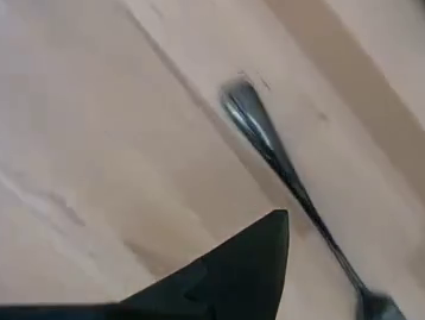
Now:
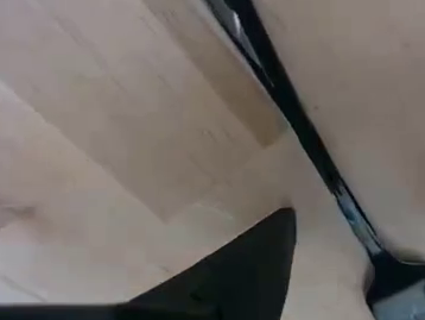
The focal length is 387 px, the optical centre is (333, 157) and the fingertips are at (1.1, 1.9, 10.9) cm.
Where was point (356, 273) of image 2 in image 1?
[347, 303]
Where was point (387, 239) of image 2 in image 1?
[365, 281]
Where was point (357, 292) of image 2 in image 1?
[352, 316]
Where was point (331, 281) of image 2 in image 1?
[328, 309]
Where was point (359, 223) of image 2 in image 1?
[350, 271]
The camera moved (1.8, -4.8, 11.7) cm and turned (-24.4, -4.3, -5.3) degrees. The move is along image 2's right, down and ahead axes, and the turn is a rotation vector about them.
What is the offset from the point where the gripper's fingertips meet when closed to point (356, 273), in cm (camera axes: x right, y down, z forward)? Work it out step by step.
Match in image 1: (347, 303)
Lens distortion: small
Corrected for the turn = (347, 303) rotated by (24.4, 4.3, 5.3) degrees = (369, 134)
Disparity in y = 134 - 273 = -139 px
Pixels from centre = 134 - 157 = -23 px
Depth = (focal length · move down - pixels from centre · move ahead) / disparity = (387 · (-4.8) - (-23) · 11.7) / (-139) = (-1857.6 - (-269.1)) / (-139) = -1588.5 / (-139) = 11.4 cm
Right of the camera = (x - centre x) · depth / focal length = (356 - 333) · 11.4 / 387 = 0.7 cm
Down from the camera = (y - centre y) · depth / focal length = (273 - 157) · 11.4 / 387 = 3.4 cm
From the fingertips = (right, down, depth) - fingertips = (0.7, 3.4, 11.4) - (1.1, 1.9, 10.9) = (-0.4, 1.5, 0.5) cm
Between the fingers? maybe
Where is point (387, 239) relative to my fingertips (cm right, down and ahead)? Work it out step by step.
Match in image 1: (365, 281)
Lens distortion: small
Corrected for the turn = (365, 281) rotated by (24.4, 4.3, 5.3) degrees = (389, 116)
Disparity in y = 116 - 239 = -123 px
Pixels from centre = 116 - 157 = -41 px
Depth = (focal length · move down - pixels from centre · move ahead) / disparity = (387 · (-4.8) - (-41) · 11.7) / (-123) = (-1857.6 - (-479.7)) / (-123) = -1377.9 / (-123) = 11.2 cm
Right of the camera = (x - centre x) · depth / focal length = (387 - 333) · 11.2 / 387 = 1.6 cm
Down from the camera = (y - centre y) · depth / focal length = (239 - 157) · 11.2 / 387 = 2.4 cm
From the fingertips = (right, down, depth) - fingertips = (1.6, 2.4, 11.2) - (1.1, 1.9, 10.9) = (0.5, 0.5, 0.3) cm
Between the fingers? yes
